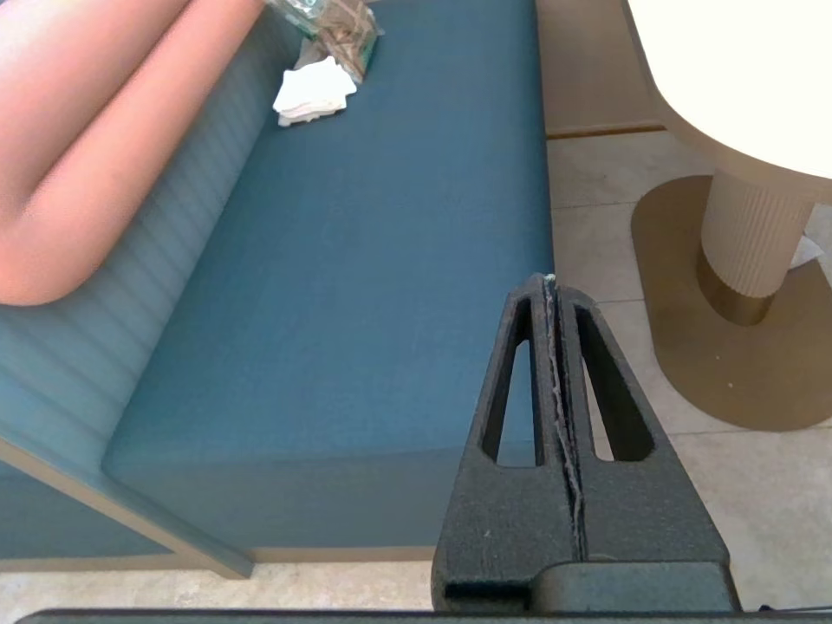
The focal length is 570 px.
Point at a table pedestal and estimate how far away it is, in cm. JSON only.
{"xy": [757, 349], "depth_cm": 113.3}
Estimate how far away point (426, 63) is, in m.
1.110
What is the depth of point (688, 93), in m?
0.419
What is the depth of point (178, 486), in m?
0.676
